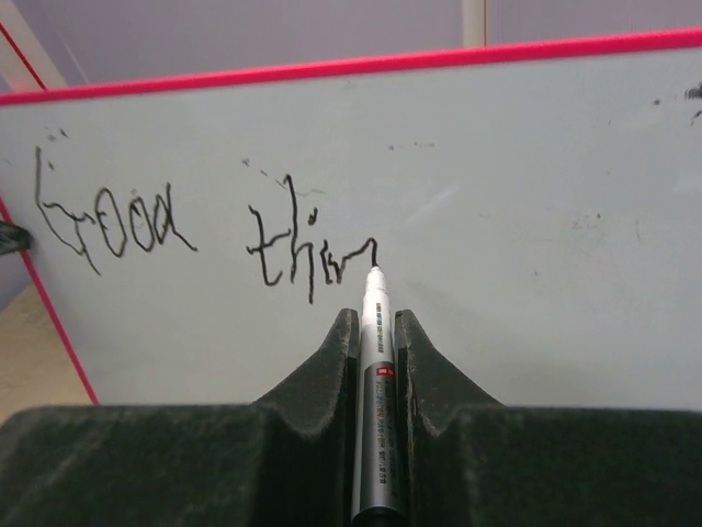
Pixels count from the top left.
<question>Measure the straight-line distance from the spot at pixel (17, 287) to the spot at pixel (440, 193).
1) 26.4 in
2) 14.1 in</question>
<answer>1</answer>
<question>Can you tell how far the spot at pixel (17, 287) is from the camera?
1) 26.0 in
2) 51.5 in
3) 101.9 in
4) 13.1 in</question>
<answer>1</answer>
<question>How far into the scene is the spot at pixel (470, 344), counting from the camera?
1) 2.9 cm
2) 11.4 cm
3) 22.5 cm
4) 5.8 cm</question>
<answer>3</answer>
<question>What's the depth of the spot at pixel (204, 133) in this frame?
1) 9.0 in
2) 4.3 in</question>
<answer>1</answer>
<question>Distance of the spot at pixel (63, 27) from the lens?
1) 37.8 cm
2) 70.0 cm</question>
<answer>2</answer>
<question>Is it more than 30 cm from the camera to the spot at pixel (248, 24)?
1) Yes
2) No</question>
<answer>1</answer>
